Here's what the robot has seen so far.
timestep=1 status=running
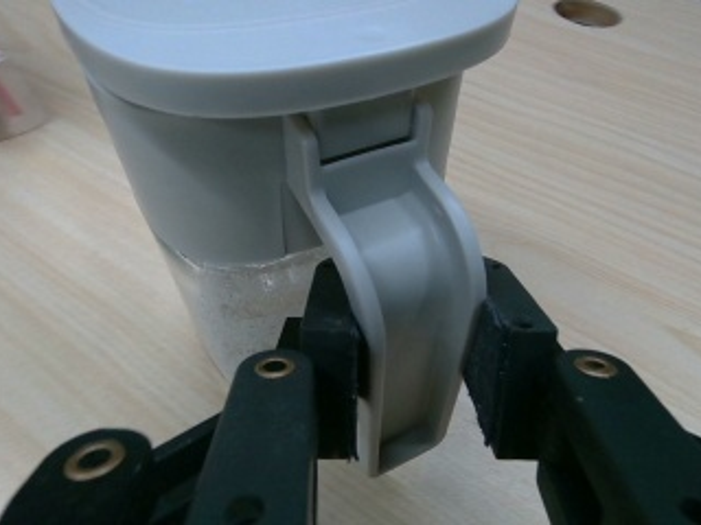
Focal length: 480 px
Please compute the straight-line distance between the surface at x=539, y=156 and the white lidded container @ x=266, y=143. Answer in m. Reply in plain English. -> Roughly 0.197 m.
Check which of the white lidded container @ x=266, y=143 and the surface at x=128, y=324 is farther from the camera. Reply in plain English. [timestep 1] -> The surface at x=128, y=324 is farther.
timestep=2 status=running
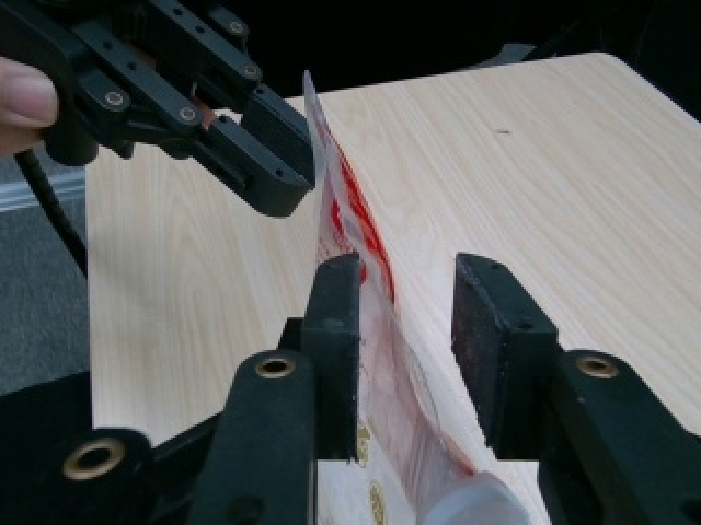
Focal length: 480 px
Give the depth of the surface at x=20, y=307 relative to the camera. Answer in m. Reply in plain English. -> 1.034 m, roughly.
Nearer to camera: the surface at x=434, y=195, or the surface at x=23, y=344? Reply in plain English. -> That's the surface at x=434, y=195.
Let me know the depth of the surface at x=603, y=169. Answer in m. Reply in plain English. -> Roughly 0.435 m from the viewpoint.
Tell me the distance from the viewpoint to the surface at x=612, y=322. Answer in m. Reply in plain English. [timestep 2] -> Looks like 0.333 m.
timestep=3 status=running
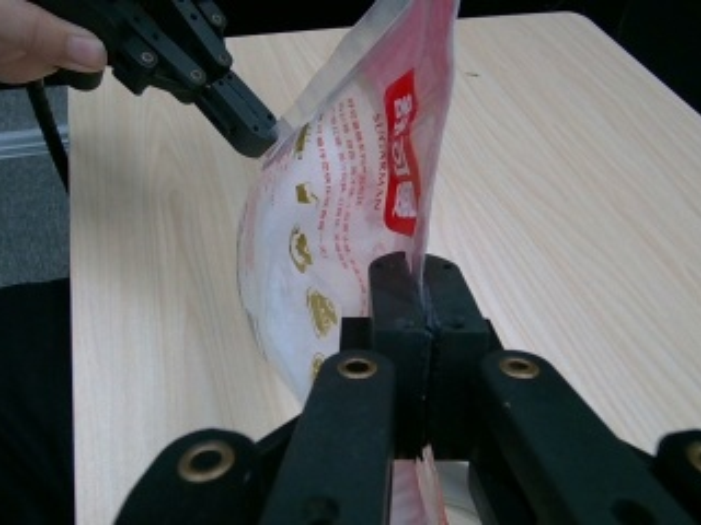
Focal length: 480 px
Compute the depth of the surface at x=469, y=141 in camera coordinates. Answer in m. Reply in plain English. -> Around 0.425 m.
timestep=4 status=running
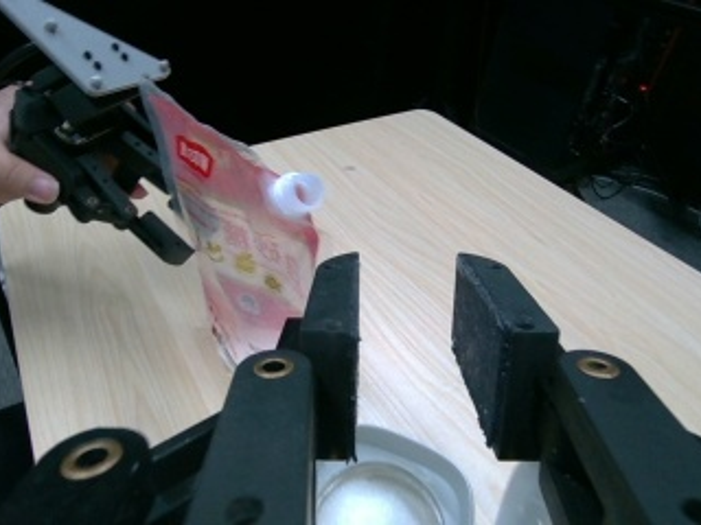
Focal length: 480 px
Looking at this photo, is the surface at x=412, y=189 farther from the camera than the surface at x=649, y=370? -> yes
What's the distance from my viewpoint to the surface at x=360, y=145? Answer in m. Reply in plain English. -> Approximately 0.656 m.
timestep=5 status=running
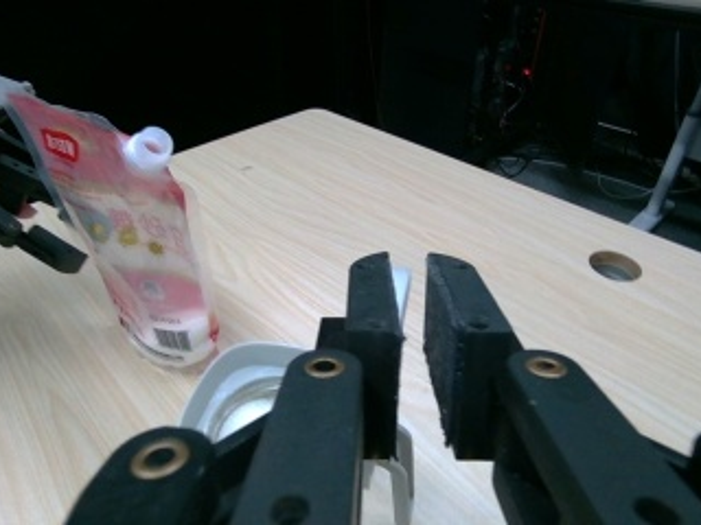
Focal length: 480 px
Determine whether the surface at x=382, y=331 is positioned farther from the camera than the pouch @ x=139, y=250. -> no
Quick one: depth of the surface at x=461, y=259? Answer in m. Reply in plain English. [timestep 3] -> About 0.345 m.
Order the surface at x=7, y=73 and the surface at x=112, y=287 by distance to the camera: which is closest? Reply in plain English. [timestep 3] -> It's the surface at x=7, y=73.
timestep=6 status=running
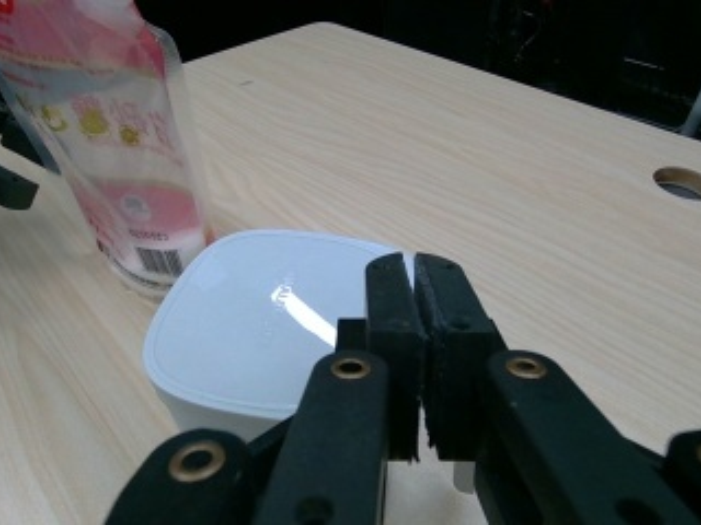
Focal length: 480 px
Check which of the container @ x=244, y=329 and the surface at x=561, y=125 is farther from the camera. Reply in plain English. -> I think the surface at x=561, y=125.
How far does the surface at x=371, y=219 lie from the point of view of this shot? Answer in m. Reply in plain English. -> The depth is 0.366 m.
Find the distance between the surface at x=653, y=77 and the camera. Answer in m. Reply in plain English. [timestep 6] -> That's 1.775 m.
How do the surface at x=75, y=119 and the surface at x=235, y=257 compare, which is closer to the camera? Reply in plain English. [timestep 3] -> Going with the surface at x=235, y=257.
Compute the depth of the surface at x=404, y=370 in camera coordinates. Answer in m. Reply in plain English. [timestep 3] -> That's 0.080 m.
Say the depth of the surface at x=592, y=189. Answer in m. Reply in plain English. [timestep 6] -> 0.387 m, roughly.
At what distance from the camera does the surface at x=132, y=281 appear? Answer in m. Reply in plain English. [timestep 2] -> Approximately 0.342 m.
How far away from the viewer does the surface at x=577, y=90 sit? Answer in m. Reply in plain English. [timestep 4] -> Maybe 1.466 m.
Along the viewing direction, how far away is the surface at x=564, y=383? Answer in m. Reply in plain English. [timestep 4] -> The camera is 0.067 m from the surface at x=564, y=383.
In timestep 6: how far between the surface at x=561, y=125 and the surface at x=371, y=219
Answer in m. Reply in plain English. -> Somewhere around 0.244 m.
